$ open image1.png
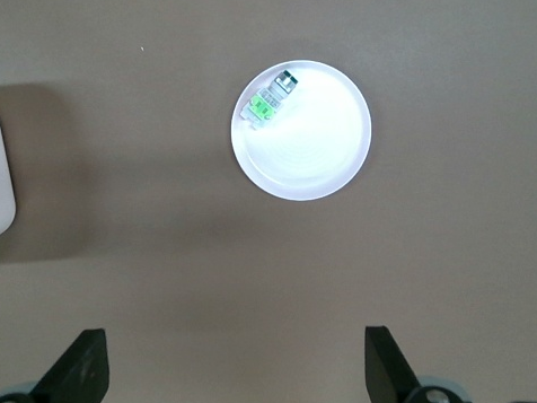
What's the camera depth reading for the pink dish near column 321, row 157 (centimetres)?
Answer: 59.5
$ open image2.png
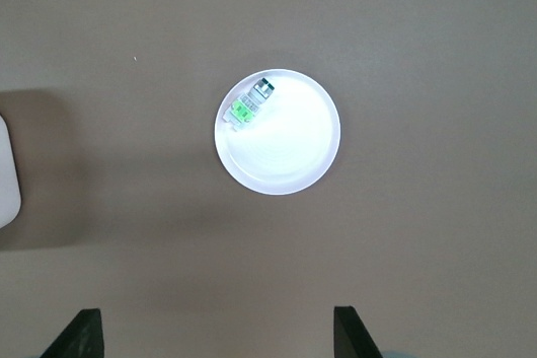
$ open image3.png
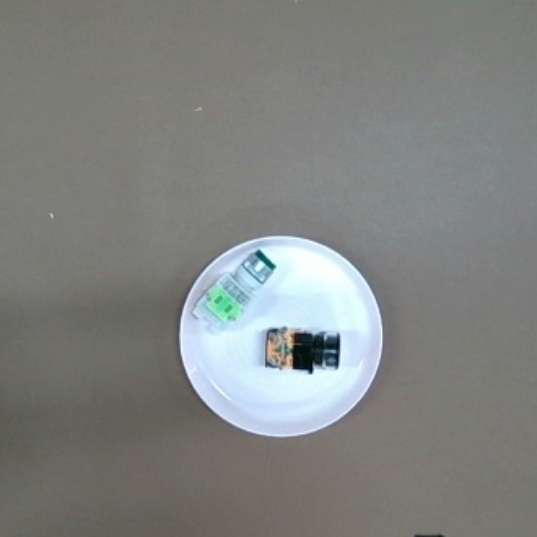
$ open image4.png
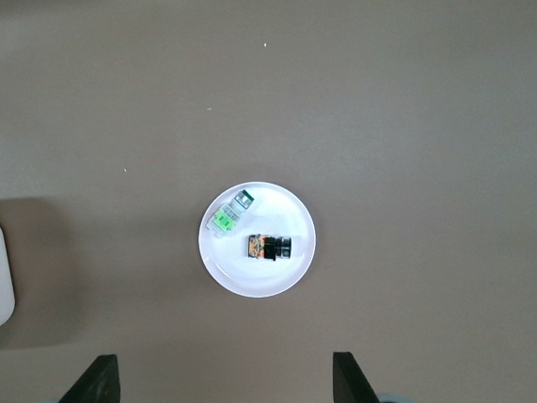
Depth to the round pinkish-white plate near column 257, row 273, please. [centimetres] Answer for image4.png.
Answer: 59.9
